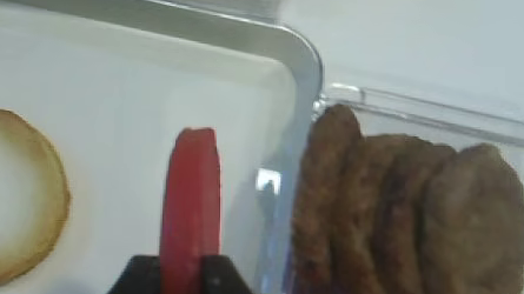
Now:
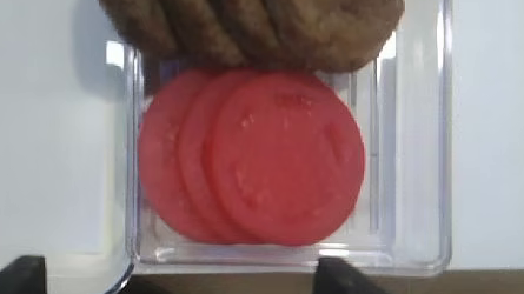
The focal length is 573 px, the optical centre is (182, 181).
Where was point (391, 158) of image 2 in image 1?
out of view
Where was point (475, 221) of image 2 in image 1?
out of view
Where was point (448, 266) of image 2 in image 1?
out of view
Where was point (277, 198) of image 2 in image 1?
out of view
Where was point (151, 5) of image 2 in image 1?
[327, 251]
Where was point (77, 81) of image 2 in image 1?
hidden
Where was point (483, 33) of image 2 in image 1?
out of view
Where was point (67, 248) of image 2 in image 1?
out of view
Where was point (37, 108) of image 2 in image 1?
hidden
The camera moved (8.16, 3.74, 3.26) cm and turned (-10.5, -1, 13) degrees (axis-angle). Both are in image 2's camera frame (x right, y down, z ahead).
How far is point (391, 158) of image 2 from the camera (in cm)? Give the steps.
Same point in image 1: out of view, so can't triangulate
Depth by eye: about 28.2 cm
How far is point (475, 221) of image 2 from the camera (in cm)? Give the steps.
Same point in image 1: out of view, so can't triangulate
Depth by eye: about 28.1 cm
